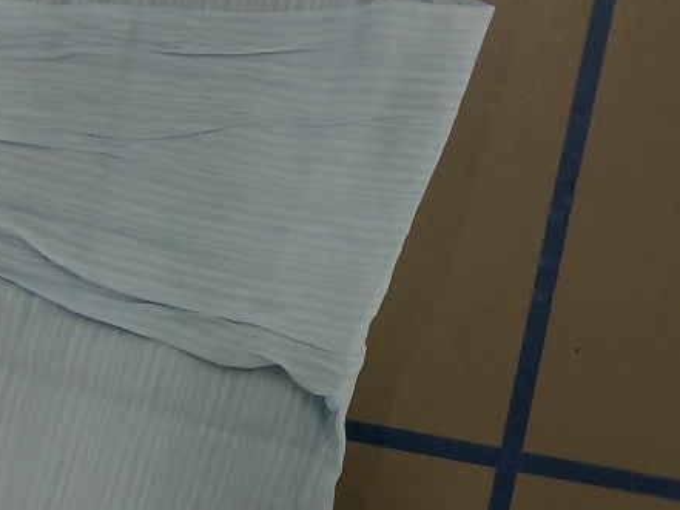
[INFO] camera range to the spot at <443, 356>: 0.335 metres
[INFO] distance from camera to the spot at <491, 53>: 0.333 metres
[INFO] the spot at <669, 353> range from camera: 0.340 metres
